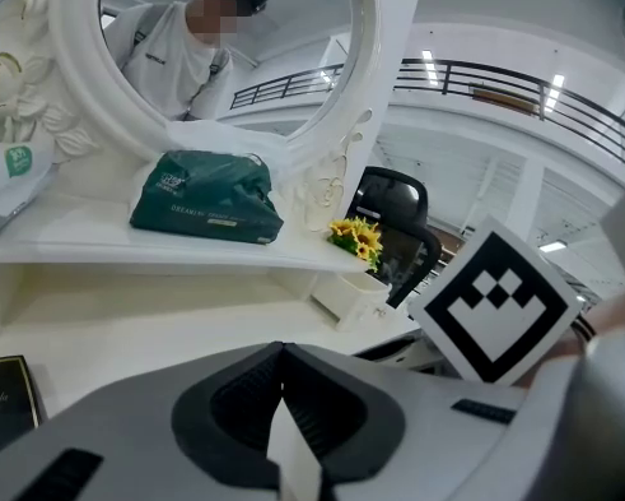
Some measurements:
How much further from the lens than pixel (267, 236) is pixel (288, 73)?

271.3 centimeters

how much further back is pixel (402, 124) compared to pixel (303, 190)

178.9 centimeters

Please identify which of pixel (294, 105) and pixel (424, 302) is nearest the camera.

pixel (424, 302)

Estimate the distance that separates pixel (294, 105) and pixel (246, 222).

365.4 centimeters

